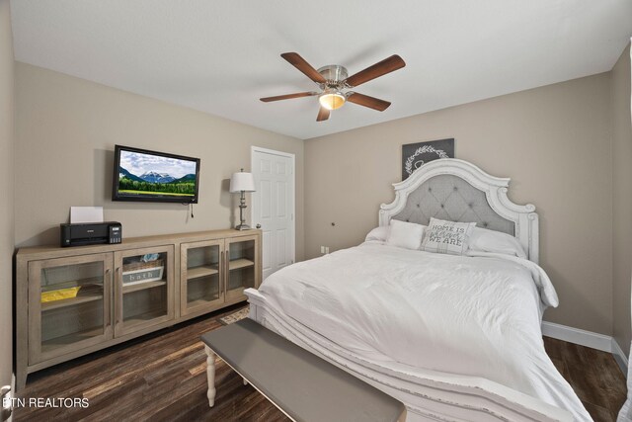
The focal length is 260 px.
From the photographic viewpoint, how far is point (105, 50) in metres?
2.02

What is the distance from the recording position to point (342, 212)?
4238 mm

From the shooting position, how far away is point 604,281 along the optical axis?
2.35 m

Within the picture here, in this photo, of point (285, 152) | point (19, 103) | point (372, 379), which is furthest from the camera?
point (285, 152)

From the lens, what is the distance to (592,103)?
94.2 inches

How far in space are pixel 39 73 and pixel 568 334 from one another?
5.33 metres

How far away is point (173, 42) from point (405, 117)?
2774 mm

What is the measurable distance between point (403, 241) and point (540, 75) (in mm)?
2017

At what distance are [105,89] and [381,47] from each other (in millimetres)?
2645

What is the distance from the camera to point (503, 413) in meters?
1.00

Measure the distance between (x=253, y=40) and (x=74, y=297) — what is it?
8.20 ft

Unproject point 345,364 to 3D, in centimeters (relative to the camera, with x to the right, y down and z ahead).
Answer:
(16, 87, 148)

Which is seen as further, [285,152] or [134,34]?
[285,152]

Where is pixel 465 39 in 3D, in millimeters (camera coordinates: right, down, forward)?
(1069, -1228, 1864)

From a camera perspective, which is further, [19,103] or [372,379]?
[19,103]

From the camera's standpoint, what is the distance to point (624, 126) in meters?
2.01

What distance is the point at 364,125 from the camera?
388cm

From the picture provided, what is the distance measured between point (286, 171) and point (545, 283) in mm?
3578

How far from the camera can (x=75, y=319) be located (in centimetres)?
223

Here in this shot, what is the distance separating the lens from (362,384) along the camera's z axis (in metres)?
1.29

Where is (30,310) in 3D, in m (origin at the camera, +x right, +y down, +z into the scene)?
(-2.05, 0.72, 1.87)

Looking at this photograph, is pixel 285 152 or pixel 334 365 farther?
pixel 285 152

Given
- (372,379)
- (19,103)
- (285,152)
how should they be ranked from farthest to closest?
(285,152) > (19,103) > (372,379)
